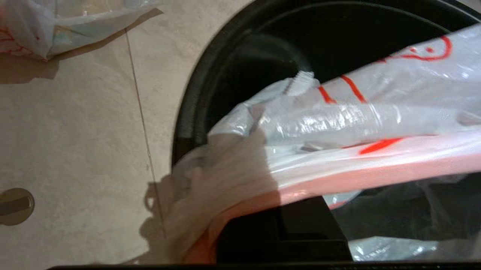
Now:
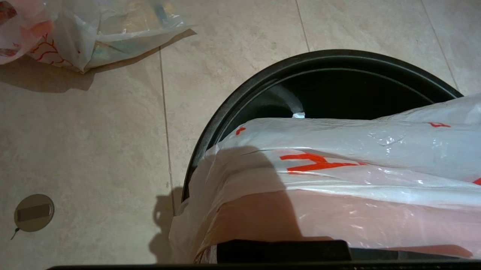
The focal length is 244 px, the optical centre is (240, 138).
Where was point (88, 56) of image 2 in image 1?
[48, 42]
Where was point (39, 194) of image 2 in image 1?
[16, 187]
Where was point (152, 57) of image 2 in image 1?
[119, 40]
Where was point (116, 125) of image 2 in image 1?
[89, 112]
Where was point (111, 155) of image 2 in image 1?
[87, 143]
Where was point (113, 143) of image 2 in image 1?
[88, 131]
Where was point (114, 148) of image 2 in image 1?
[89, 136]
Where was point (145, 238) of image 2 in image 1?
[132, 220]
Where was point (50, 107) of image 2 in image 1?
[15, 99]
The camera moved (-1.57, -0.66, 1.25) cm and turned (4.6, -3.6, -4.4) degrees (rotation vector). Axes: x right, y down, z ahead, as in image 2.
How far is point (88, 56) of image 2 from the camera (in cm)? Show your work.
In image 1: (48, 42)
Lens distortion: small
With the camera's turn undone = (48, 42) rotated by (-4.6, 3.6, 4.4) degrees = (83, 55)
Shift in x = 83 − 88 = -5 px, too small to triangulate
Depth ≈ 42.5 cm
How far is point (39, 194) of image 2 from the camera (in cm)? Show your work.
In image 1: (16, 187)
Lens distortion: small
With the camera's turn undone = (16, 187) rotated by (-4.6, 3.6, 4.4) degrees = (36, 188)
Shift in y = 188 − 194 = -6 px, too small to triangulate
Depth ≈ 40.6 cm
